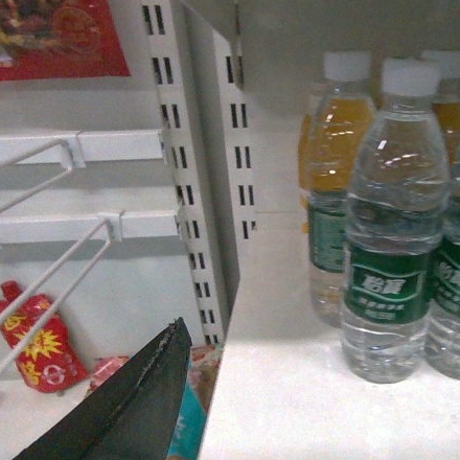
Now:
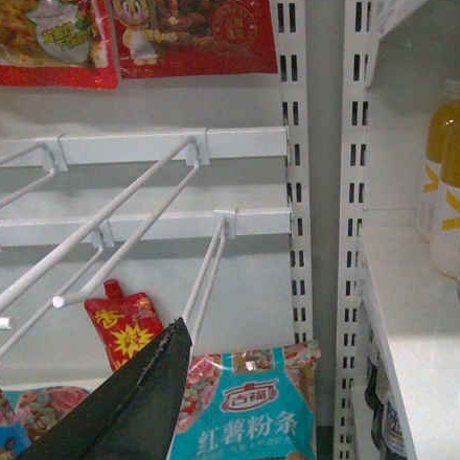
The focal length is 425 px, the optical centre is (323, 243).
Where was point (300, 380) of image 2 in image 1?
[200, 382]
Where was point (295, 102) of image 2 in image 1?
[174, 105]
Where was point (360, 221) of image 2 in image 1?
[253, 223]
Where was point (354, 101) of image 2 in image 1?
[232, 104]
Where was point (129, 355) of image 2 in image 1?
[33, 357]
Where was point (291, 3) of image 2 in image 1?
[156, 5]
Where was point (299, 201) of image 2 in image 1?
[191, 203]
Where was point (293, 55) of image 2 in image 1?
[165, 58]
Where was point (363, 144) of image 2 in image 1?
[246, 146]
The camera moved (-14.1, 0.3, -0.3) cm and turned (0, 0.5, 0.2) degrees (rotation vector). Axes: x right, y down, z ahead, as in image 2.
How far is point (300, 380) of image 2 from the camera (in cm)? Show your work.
Same point in image 1: (200, 382)
Lens distortion: small
Without the rotation = (200, 382) rotated by (0, -0.5, -0.2) degrees = (196, 383)
Parallax in x = 196 - 300 = -104 px
Pixels from centre = 196 - 323 = -127 px
Depth = (focal length * move right - pixels from centre * move ahead) / parallax = (425 * (-14.1) - (-127) * (-0.3)) / (-104) = (-5992.5 - 38.1) / (-104) = -6030.6 / (-104) = 58.0 cm
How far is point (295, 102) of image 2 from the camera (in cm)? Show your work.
Same point in image 1: (174, 105)
Lens distortion: small
Without the rotation = (174, 105) rotated by (0, -0.5, -0.2) degrees = (169, 105)
Parallax in x = 169 - 295 = -126 px
Pixels from centre = 169 - 323 = -154 px
Depth = (focal length * move right - pixels from centre * move ahead) / parallax = (425 * (-14.1) - (-154) * (-0.3)) / (-126) = (-5992.5 - 46.2) / (-126) = -6038.7 / (-126) = 47.9 cm
